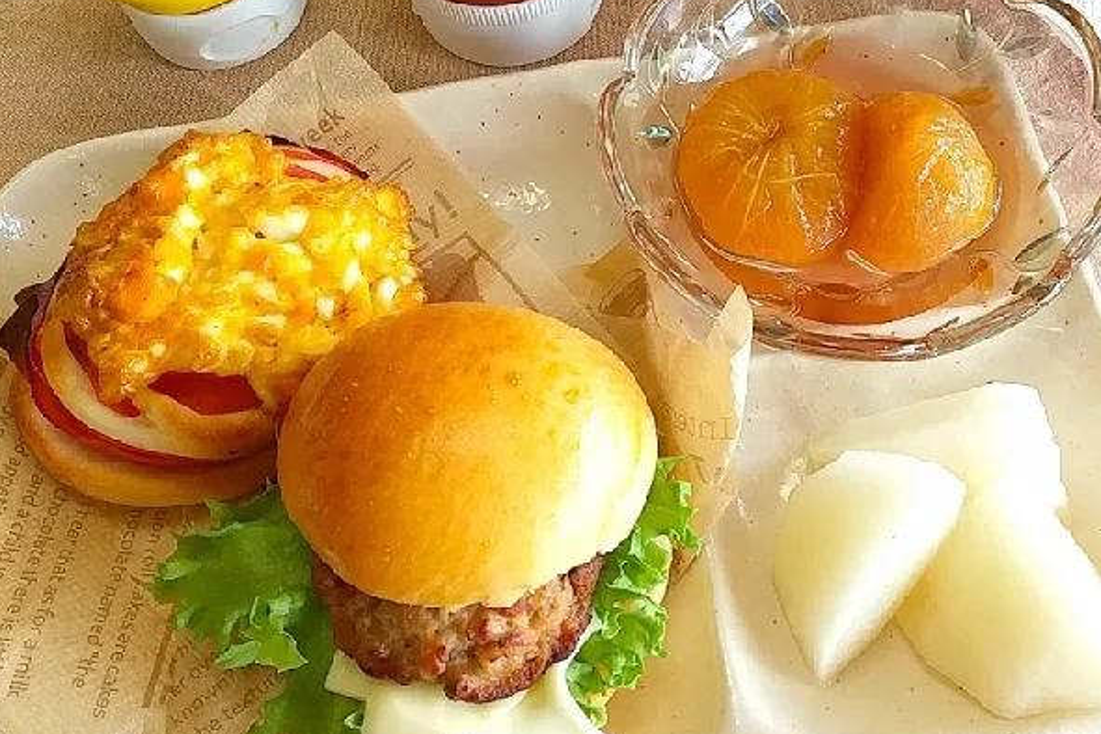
Question: How wide is the round burger bun seen at <464, 455>, for grasping purposes? Use a full sentence.
Answer: Side to side, the width of the round burger bun seen at <464, 455> is about 3.0 inches.

Question: Give me the depth of the open-faced burger. Use a full sentence.
Answer: Seen from the camera, the open-faced burger lies at a depth of 14.3 inches.

Question: Is it the flower-shaped glass dish or the hamburger with bun seen at <446, 548> that's farther from the camera? Use a full sentence.
Answer: Of the flower-shaped glass dish and the hamburger with bun seen at <446, 548>, the one sitting further away is the flower-shaped glass dish.

